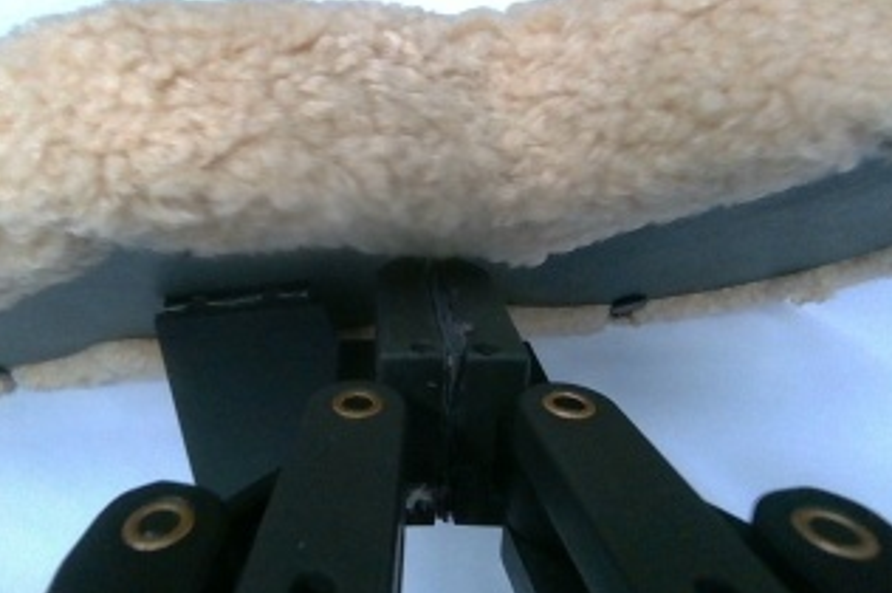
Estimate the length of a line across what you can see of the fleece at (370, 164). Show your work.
Physical span ≈ 3.4 cm
Edge pixels: (354, 4), (379, 252)
Apparent span = √((379 - 354)² + (252 - 4)²) = 249 px
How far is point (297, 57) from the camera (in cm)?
7.6
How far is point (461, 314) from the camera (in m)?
0.086
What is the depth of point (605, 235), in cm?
9.3
